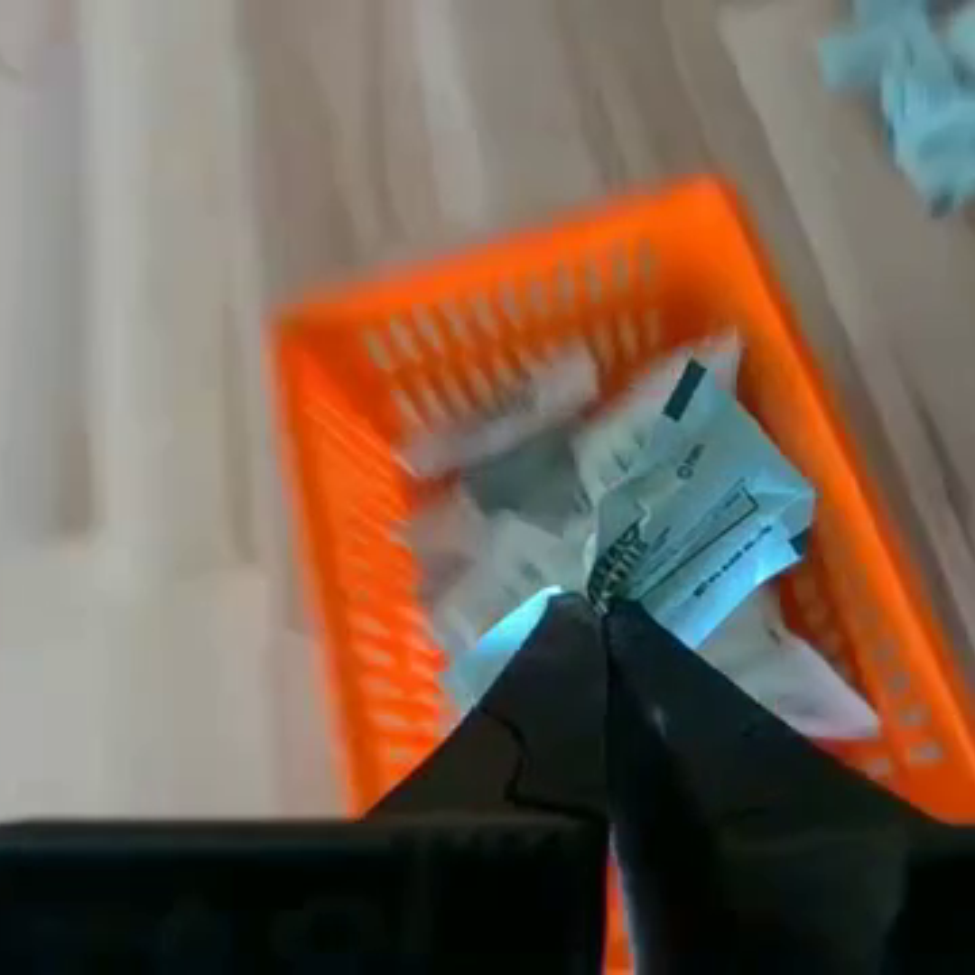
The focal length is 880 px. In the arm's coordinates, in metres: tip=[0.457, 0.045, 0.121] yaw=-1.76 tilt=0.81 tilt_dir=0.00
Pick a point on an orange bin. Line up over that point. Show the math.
Orange bin: pixel (632, 280)
Going straight down, the gripper lands at: (664, 774)
Error right in the picture: about 0.003 m
Error up in the picture: about 0.114 m
Picture right, in the arm's axes = (cos(yaw), sin(yaw)) = (cos(-1.76), sin(-1.76)) = (-0.188, -0.982)
Picture up, in the arm's axes = (-sin(yaw), cos(yaw)) = (0.982, -0.188)
Move = error right * picture right + error up * picture up = 0.003 * (-0.188, -0.982) + 0.114 * (0.982, -0.188) = (0.111, -0.024) m
Goal = tip + move = (0.457, 0.045) + (0.111, -0.024) = (0.568, 0.021) m
Distance to move = sqrt(0.111^2 + (-0.024)^2) = 0.114 m
Already lined up (within 0.02 m)? 0.114 >= 0.02, so no
